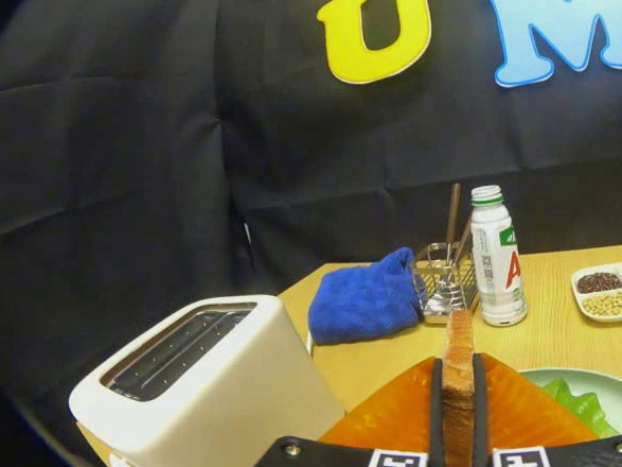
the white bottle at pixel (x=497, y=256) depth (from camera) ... 0.37 meters
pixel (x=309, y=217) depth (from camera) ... 0.92 meters
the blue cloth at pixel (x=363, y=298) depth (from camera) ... 0.48 meters
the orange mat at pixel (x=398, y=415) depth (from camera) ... 0.09 meters
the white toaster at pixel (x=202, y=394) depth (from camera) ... 0.17 meters
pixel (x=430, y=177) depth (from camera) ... 0.67 meters
